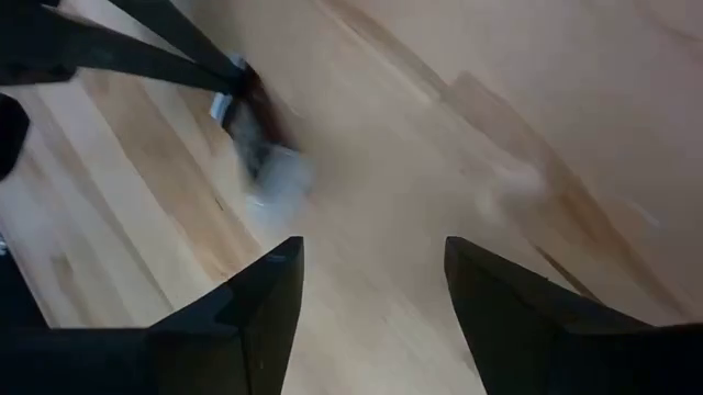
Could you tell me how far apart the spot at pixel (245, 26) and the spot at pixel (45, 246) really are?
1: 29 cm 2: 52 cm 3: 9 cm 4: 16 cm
1
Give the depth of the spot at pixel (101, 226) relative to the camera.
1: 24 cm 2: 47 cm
1
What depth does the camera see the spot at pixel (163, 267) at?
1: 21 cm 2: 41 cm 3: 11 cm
1
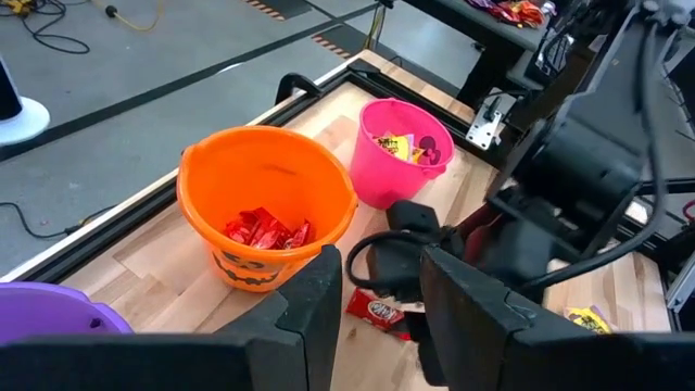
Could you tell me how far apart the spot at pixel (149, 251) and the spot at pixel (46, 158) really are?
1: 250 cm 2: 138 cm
2
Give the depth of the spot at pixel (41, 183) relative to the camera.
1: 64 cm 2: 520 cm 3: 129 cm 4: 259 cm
3
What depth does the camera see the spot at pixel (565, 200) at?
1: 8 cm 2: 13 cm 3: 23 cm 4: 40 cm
3
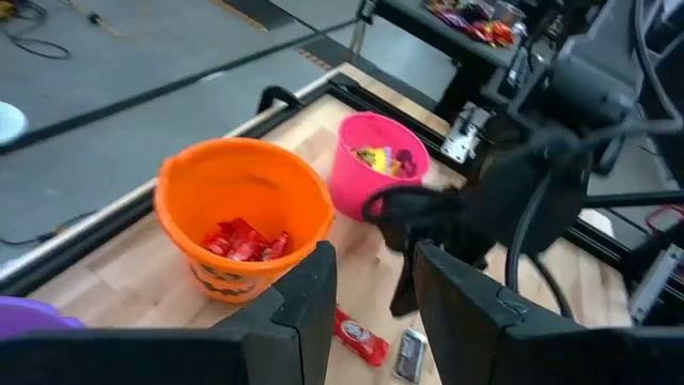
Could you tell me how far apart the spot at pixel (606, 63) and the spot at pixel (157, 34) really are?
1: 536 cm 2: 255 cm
2
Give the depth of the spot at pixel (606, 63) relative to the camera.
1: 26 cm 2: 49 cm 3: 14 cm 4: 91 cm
1
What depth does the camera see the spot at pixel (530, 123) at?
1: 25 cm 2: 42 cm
1
